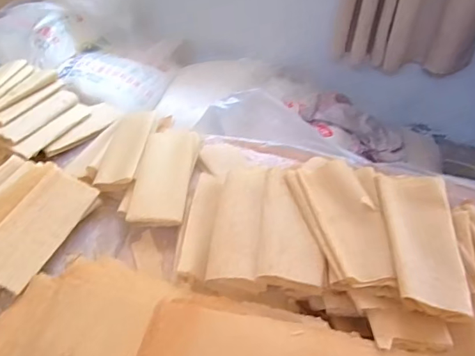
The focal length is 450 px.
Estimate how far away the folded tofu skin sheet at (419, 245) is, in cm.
72.9
